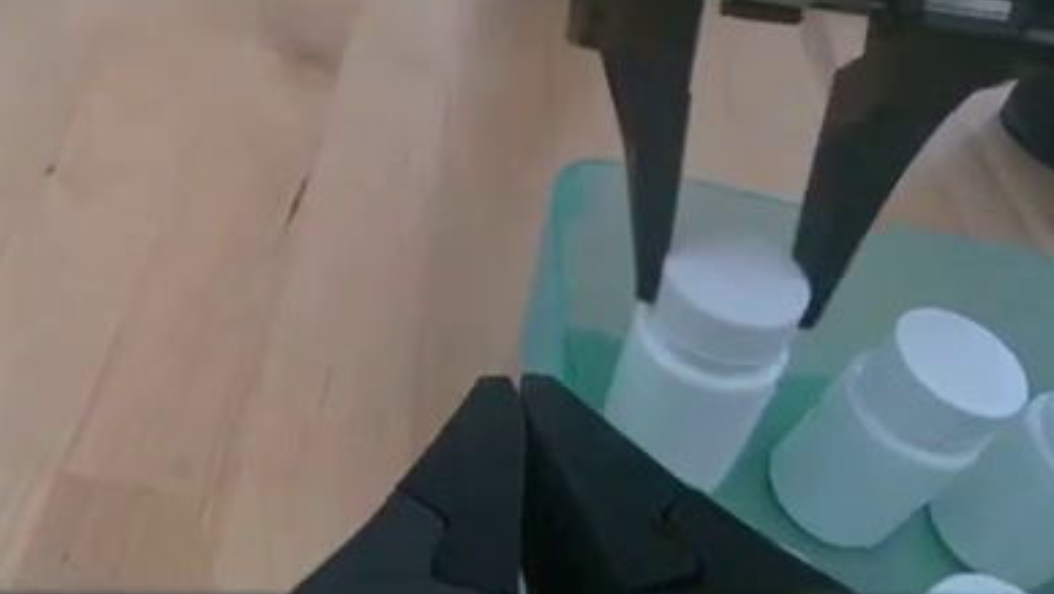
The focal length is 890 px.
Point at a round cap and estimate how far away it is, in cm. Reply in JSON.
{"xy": [736, 292], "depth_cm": 21.3}
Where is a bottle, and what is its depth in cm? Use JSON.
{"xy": [894, 434], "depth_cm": 23.4}
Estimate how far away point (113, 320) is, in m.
0.28
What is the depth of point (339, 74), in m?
0.38
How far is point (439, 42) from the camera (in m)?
0.41
